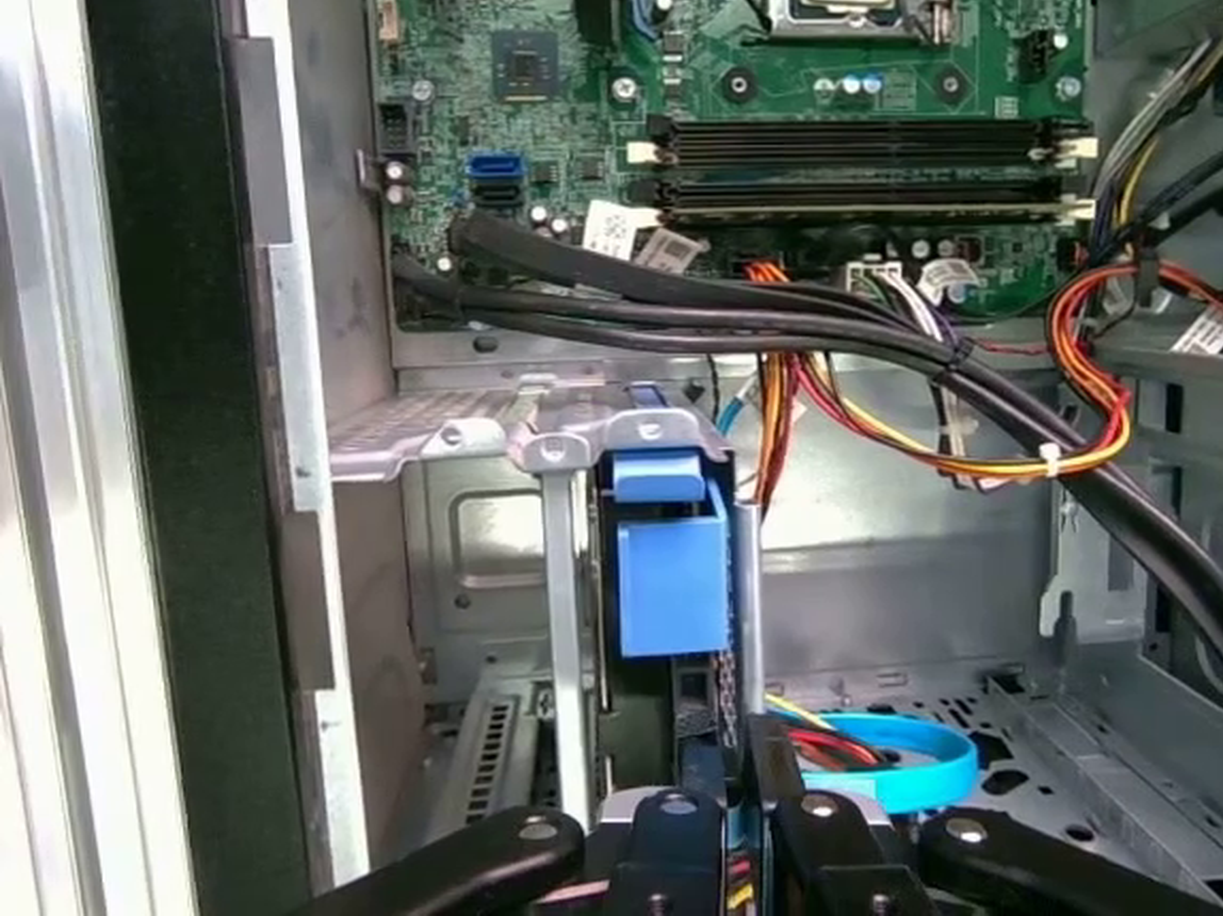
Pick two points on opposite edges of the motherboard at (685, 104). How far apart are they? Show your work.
Actual span: about 24.2 cm
Edges: (376, 104), (1083, 104)
Span in pixels = 1083 - 376 = 707 px
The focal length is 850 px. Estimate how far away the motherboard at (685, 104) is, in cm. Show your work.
Distance from the camera = focal length * actual span / span in pixels = 850 * 24.2 / 707 = 29.1 cm
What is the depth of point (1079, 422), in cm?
29.5
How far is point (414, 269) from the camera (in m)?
0.255
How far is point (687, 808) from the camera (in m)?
0.110
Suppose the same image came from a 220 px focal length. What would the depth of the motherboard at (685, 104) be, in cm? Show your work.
Distance from the camera = focal length * actual span / span in pixels = 220 * 24.2 / 707 = 7.5 cm
